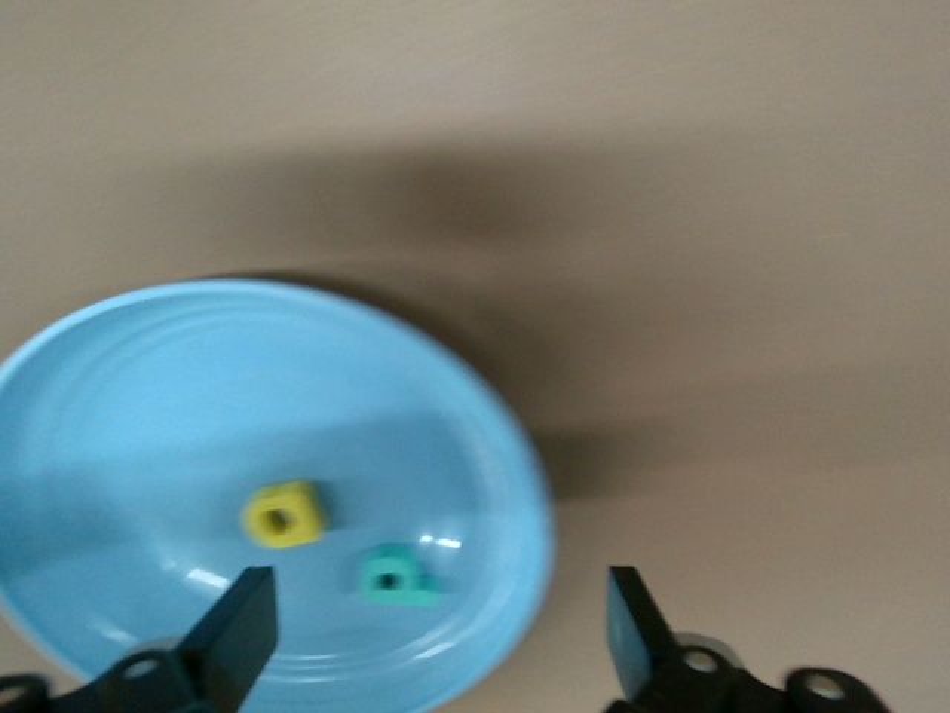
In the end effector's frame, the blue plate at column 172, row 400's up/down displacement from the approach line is 4.6 cm up.
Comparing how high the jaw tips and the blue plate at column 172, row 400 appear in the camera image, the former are lower.
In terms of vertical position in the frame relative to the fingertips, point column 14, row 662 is further down.
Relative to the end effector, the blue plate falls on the left.
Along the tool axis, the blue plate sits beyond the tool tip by 3.9 cm.
